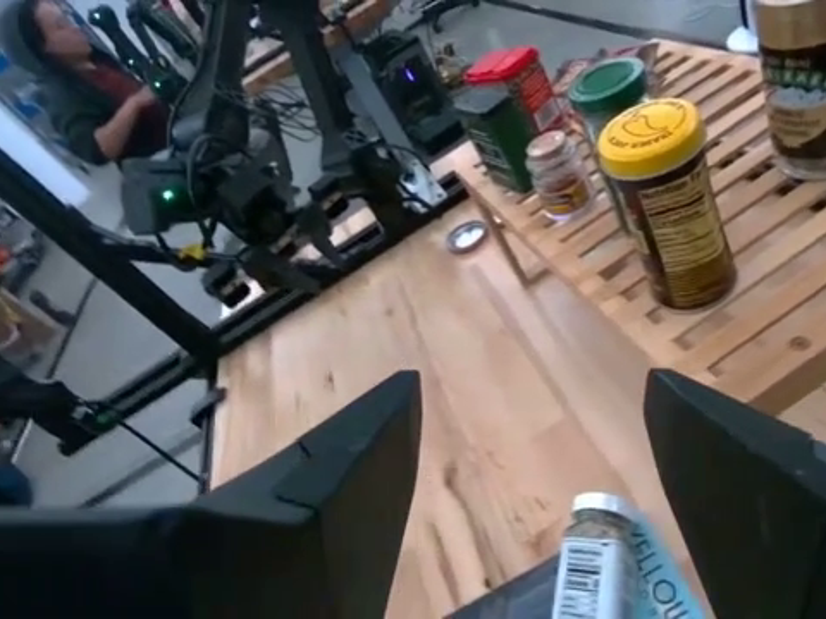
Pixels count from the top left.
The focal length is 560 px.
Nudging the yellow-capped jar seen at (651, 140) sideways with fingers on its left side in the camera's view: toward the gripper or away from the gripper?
Away from the gripper

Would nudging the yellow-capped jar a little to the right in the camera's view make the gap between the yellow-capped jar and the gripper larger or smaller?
Larger

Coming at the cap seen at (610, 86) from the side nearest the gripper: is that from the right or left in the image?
Left

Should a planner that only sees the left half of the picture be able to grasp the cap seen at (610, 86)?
No

